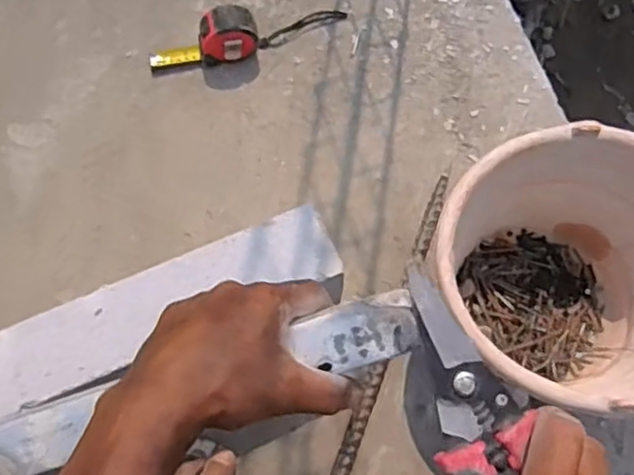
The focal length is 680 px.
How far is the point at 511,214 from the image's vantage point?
781 mm

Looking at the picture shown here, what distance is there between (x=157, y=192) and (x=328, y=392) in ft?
1.727

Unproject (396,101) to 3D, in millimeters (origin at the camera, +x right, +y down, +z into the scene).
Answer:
(104, -179, 894)

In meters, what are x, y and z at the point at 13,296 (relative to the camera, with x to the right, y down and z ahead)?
(-0.355, 0.069, 0.799)

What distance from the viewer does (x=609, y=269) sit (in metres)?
0.785

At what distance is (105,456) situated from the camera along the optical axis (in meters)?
0.317

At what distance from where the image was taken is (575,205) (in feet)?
2.531

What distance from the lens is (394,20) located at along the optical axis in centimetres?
93.7

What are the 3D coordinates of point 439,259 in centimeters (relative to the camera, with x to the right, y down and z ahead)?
(10.9, 2.0, 60.8)

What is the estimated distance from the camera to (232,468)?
0.719 m

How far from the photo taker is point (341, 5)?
94.6 centimetres

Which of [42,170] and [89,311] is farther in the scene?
[42,170]

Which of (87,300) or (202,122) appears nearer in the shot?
(87,300)

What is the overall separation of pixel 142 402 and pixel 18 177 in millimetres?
610

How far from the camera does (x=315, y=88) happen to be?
897 mm

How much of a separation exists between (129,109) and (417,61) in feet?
1.254

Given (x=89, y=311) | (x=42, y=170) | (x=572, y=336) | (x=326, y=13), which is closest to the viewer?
(x=89, y=311)

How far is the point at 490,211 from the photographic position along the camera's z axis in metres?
0.748

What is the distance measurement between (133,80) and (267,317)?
614 mm

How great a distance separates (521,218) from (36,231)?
580 mm

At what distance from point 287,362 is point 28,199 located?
0.590 m

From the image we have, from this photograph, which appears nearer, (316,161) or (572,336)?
(572,336)

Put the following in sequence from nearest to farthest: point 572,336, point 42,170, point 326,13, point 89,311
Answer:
point 89,311, point 572,336, point 42,170, point 326,13
